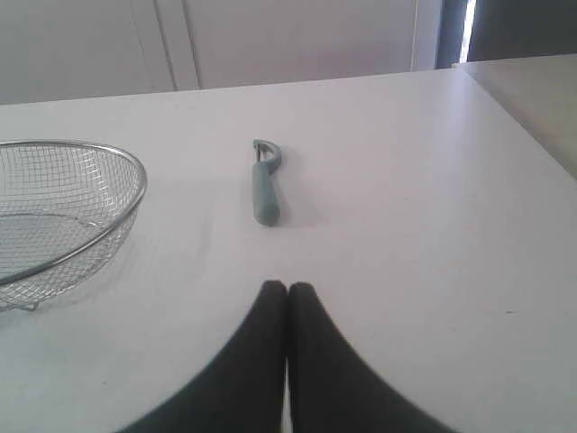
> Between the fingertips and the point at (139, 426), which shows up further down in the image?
the point at (139, 426)
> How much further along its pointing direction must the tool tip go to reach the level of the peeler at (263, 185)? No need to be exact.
12 inches
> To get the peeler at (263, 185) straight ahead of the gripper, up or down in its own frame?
down
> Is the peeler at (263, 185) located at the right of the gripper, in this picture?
no
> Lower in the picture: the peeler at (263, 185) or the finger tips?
the finger tips
